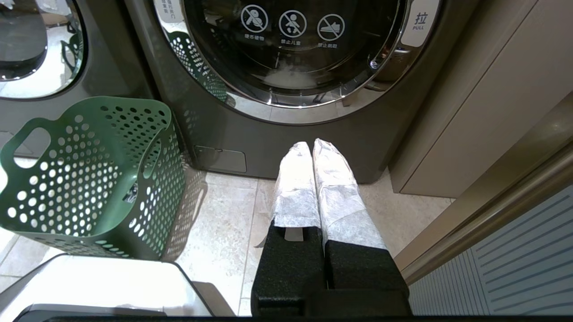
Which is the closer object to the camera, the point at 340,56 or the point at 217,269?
the point at 340,56

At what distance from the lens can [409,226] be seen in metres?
0.94

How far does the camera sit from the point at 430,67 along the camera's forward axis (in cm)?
61.8

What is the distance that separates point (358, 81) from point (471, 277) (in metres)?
0.43

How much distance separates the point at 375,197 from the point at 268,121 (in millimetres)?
474

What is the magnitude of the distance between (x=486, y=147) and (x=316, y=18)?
576 millimetres

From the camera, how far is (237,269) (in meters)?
0.81

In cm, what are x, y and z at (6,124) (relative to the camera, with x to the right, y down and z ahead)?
(-83.3, -9.8, 83.8)

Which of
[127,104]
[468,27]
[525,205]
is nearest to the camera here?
[525,205]

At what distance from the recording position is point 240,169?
96.0 cm

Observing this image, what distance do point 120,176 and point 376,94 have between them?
809 mm

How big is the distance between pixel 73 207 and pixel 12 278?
0.831 ft

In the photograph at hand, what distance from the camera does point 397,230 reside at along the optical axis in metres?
0.93

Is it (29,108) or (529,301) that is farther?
(29,108)

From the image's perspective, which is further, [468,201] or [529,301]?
[468,201]

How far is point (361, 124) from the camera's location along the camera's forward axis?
75.1 centimetres

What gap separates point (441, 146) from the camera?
0.78 meters

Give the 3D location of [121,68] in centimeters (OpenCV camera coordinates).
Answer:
(-41.5, -22.1, 70.8)

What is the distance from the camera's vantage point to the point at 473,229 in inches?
13.14

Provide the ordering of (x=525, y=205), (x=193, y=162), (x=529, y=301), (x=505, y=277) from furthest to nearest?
(x=193, y=162), (x=505, y=277), (x=529, y=301), (x=525, y=205)

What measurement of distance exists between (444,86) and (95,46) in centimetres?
81.2

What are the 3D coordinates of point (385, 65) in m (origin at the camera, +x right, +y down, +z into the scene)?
(0.201, -0.194, 0.606)

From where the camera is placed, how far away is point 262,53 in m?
0.61
